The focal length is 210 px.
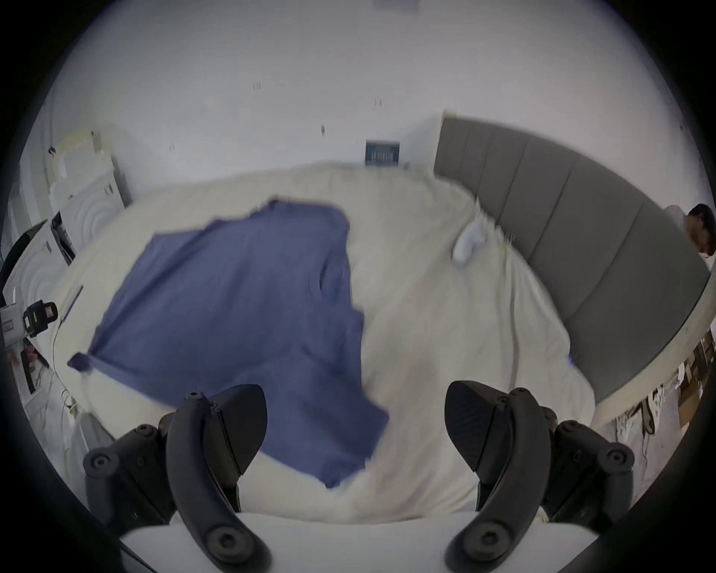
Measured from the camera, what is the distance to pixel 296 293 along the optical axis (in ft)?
1.179

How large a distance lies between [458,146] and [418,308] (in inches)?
25.09

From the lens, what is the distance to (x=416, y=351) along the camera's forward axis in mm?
292

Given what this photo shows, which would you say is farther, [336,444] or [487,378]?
[487,378]

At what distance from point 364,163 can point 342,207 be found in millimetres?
563

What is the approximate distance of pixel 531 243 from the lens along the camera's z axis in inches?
13.19

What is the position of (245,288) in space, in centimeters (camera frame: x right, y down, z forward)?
(-21.0, 0.3, 35.9)

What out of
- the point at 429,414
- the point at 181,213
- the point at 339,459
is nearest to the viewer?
the point at 339,459

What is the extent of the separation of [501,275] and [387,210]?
0.376 metres

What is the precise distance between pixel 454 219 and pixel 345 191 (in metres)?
0.410

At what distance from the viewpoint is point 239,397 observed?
0.242ft

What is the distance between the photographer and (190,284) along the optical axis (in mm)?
356

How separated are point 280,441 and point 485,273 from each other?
1.541ft

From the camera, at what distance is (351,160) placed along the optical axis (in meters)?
0.993

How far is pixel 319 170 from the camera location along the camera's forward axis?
3.308 feet

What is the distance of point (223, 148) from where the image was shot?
0.841 meters

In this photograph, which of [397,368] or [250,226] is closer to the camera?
[397,368]

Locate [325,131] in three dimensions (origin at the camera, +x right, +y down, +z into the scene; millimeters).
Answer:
(-167, -784, 877)

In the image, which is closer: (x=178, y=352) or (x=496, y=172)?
(x=178, y=352)

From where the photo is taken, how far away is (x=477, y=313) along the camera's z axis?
338 millimetres

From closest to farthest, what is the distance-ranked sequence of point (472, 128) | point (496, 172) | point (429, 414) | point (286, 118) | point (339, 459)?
1. point (339, 459)
2. point (429, 414)
3. point (496, 172)
4. point (472, 128)
5. point (286, 118)

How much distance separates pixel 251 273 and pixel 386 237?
0.313 meters

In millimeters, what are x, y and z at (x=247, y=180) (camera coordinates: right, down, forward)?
(-597, -574, 949)
